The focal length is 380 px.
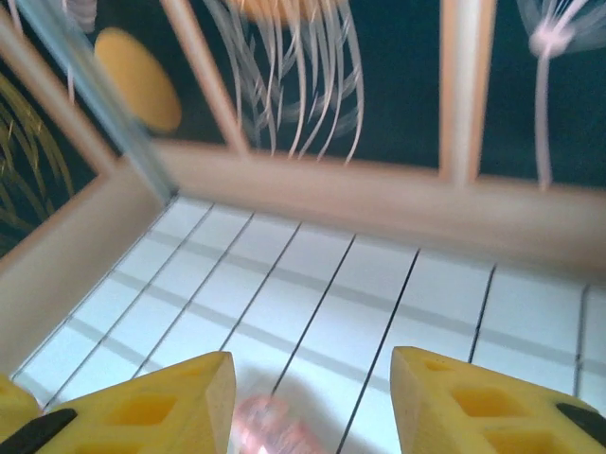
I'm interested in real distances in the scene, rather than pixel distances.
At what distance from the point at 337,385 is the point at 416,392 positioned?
0.398 metres

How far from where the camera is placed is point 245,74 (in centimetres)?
50.3

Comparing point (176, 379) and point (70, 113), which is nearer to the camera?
point (176, 379)

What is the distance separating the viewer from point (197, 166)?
73.6cm

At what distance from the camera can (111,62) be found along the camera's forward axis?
24.44 inches

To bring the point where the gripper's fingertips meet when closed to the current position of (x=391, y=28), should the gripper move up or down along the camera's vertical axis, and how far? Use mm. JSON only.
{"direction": "up", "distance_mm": 236}

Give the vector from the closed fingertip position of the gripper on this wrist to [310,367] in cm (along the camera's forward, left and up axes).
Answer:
(37.1, -0.7, -13.5)

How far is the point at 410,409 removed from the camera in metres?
0.077

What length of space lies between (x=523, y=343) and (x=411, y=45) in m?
0.347

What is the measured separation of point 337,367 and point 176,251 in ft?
1.213

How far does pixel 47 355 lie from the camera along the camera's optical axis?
585 millimetres

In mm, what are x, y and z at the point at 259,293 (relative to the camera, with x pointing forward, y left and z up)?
(561, 64, -94)

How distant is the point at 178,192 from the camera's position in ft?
2.692

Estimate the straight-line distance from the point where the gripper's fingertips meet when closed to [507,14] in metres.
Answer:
0.358

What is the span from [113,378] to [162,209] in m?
0.387

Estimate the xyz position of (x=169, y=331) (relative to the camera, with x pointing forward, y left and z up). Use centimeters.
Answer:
(55.6, 19.9, -15.0)

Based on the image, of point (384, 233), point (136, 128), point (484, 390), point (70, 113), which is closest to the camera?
point (484, 390)

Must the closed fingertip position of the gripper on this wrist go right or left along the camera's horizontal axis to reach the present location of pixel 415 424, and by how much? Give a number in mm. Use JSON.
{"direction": "right", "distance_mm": 21}

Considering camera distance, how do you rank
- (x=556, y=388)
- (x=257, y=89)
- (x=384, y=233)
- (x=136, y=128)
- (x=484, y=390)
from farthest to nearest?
(x=136, y=128), (x=384, y=233), (x=257, y=89), (x=556, y=388), (x=484, y=390)

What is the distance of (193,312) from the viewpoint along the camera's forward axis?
1.866ft

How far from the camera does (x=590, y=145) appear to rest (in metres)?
0.363

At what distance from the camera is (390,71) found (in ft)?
1.328

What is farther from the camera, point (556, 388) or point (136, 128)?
point (136, 128)

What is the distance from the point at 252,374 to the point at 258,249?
212 millimetres

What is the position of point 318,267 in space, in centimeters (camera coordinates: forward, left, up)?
(56.6, -2.4, -5.5)

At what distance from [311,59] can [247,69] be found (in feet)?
0.332

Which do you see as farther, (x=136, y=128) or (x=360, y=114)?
(x=136, y=128)
